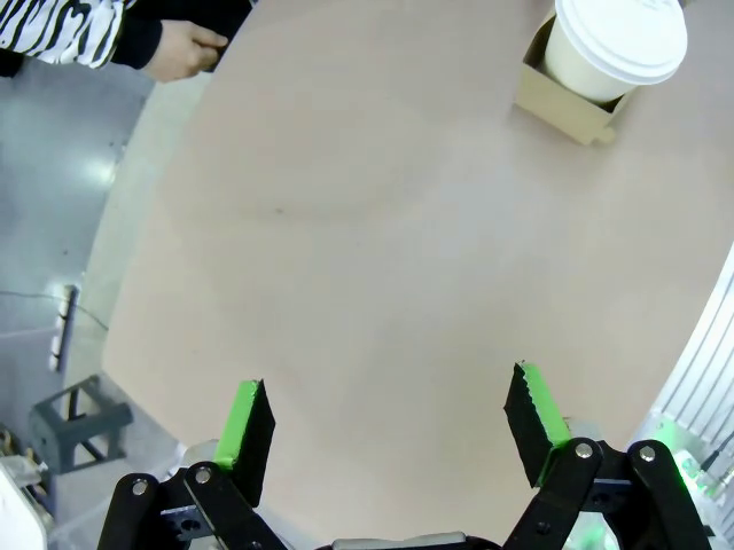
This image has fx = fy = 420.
Input: For this image, is the spot at pixel 718,227 less than 0.17 m away from the camera?
(A) Yes
(B) No
Output: B
Input: Estimate the camera's range to the spot at pixel 486,338.
(A) 0.18 m
(B) 0.38 m
(C) 1.70 m
(D) 0.80 m
Output: B
Input: What is the distance between the camera and the spot at pixel 87,321?
(A) 5.67 m
(B) 0.95 m
(C) 1.72 m
(D) 3.12 m
Output: C
Input: I wonder if the spot at pixel 673,453 is further away from the camera than the spot at pixel 111,157.
(A) Yes
(B) No
Output: B
Input: From this vantage point, how far off is the spot at pixel 60,369?
(A) 0.85 m
(B) 1.83 m
(C) 0.19 m
(D) 0.40 m
Output: B
Input: What is the depth value of the spot at pixel 115,218?
(A) 1.60 m
(B) 7.64 m
(C) 3.50 m
Output: A
